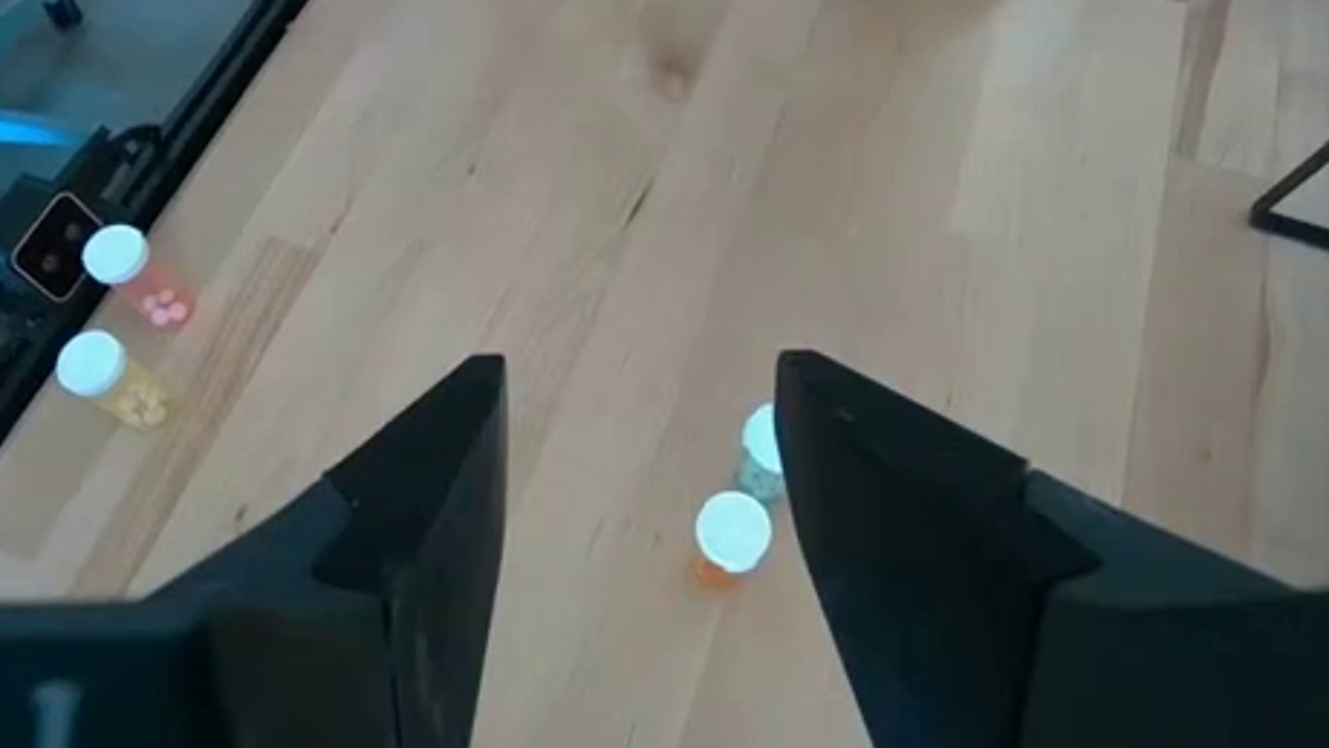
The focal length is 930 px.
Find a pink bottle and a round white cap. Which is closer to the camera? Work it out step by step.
Pink bottle: pixel (119, 264), depth ~ 40.8 cm
Round white cap: pixel (735, 521), depth ~ 33.2 cm
Compare the depths: 33.2 < 40.8
Answer: round white cap
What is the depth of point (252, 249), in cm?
47.2
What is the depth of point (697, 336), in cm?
43.2
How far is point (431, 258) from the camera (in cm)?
46.3
